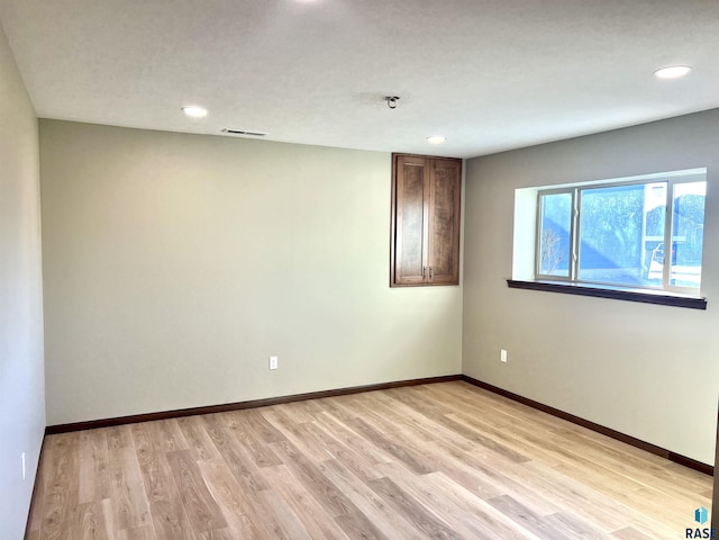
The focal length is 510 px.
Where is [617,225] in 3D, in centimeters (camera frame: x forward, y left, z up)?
(403, -202, 35)

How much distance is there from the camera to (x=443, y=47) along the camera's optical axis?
224 cm

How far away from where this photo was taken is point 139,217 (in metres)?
4.00

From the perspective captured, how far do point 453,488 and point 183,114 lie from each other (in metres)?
2.97

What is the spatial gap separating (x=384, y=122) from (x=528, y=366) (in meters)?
2.56

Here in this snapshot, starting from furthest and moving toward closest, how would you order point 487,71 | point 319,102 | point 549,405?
point 549,405 > point 319,102 > point 487,71

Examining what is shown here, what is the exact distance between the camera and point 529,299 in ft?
15.2

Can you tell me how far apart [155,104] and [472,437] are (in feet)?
10.5

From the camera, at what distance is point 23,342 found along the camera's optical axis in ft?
8.48

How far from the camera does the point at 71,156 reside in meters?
3.76

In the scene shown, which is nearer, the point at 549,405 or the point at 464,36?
the point at 464,36

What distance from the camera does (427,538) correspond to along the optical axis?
253cm

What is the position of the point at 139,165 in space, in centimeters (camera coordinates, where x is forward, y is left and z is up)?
(398, 171, 81)

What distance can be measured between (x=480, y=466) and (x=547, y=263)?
2157 millimetres

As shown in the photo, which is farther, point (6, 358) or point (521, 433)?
point (521, 433)

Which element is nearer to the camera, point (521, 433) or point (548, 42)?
point (548, 42)

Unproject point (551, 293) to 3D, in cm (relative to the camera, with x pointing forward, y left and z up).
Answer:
(441, -165, -20)

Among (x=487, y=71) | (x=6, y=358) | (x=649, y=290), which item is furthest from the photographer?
(x=649, y=290)

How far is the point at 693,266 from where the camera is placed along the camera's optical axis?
11.4 feet

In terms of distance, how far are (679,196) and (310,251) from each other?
290 cm

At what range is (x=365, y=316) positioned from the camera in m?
4.96

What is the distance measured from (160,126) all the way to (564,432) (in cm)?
390

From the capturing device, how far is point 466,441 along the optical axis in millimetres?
3791
